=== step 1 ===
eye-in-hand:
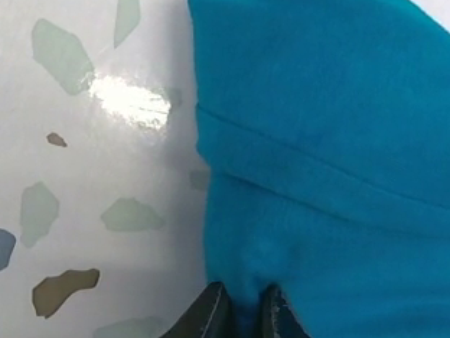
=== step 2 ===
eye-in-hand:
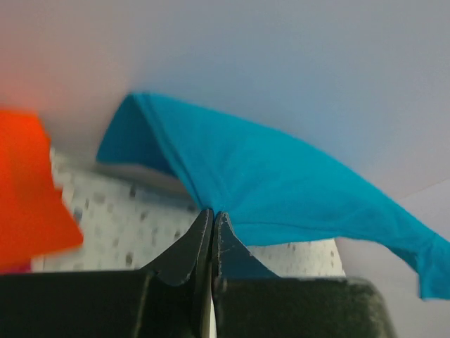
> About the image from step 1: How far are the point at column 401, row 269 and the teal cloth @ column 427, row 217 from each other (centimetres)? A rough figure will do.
2 centimetres or so.
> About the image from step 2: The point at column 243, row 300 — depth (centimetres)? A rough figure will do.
The camera is 3 centimetres from the point at column 243, row 300.
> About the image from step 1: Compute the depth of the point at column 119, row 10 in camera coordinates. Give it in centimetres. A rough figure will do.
About 16 centimetres.
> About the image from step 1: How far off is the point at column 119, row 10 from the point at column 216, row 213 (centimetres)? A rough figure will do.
It's about 6 centimetres.
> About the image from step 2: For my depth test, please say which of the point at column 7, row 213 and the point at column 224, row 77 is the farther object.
The point at column 224, row 77 is further.
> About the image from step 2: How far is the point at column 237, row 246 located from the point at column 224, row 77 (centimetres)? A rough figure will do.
About 32 centimetres.
